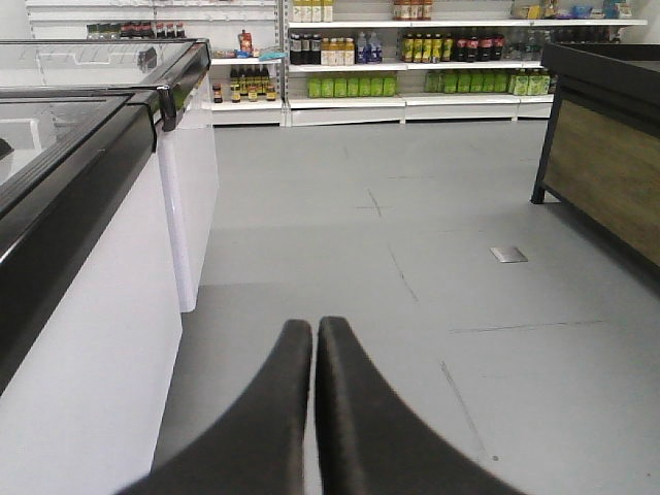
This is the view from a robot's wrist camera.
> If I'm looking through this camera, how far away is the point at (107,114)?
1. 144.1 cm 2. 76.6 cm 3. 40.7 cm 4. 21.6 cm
2. 76.6 cm
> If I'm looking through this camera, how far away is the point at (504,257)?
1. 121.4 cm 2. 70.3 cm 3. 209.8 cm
3. 209.8 cm
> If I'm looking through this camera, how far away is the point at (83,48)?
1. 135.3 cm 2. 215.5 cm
1. 135.3 cm
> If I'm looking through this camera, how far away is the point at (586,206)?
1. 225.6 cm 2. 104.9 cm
1. 225.6 cm
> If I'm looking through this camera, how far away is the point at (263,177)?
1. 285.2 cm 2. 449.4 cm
1. 285.2 cm
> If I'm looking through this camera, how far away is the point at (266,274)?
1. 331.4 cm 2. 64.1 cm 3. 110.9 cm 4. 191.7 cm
4. 191.7 cm
